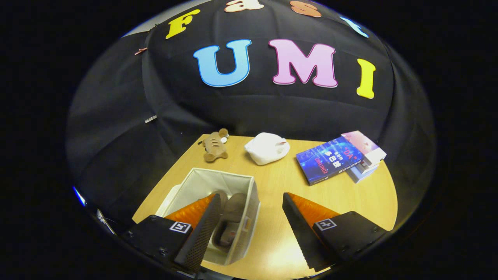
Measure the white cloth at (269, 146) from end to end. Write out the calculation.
Physical size ≈ 16.0 cm
Edges: (252, 159), (281, 137)
Apparent size = sqrt((281 - 252)^2 + (159 - 137)^2) = 36 px
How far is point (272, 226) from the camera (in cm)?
32.1
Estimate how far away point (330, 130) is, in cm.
68.5
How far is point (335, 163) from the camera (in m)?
0.419
